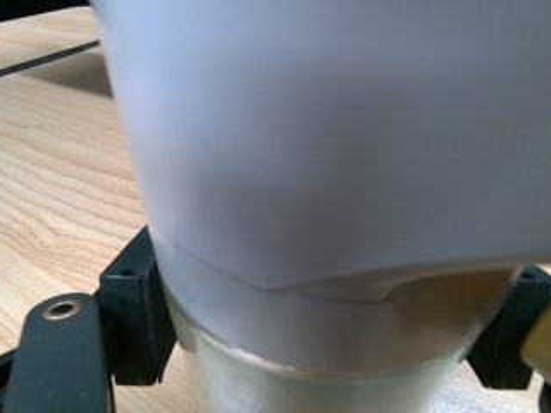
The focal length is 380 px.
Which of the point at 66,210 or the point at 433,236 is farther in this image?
the point at 66,210

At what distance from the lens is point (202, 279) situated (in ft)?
0.210

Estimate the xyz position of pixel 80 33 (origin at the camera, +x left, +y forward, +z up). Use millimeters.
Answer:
(298, 567, 264)

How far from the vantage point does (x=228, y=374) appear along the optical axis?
0.074 metres

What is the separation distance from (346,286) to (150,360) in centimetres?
4.7

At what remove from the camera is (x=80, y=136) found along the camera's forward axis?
0.312 meters

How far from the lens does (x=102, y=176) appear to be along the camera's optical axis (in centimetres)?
26.3

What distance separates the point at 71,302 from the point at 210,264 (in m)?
0.030

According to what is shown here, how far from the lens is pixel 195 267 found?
0.208 ft

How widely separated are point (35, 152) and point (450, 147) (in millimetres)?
328

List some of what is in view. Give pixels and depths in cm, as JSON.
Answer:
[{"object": "cup", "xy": [359, 172], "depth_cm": 4.4}]

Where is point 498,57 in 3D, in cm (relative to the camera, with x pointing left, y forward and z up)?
(-2.1, 3.6, 1.4)

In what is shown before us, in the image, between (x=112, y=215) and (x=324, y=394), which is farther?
(x=112, y=215)

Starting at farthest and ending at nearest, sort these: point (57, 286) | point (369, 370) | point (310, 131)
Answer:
point (57, 286)
point (369, 370)
point (310, 131)

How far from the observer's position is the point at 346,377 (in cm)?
6.6

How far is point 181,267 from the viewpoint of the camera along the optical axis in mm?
66

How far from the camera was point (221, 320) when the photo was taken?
0.218 ft

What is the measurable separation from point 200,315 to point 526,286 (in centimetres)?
6.1
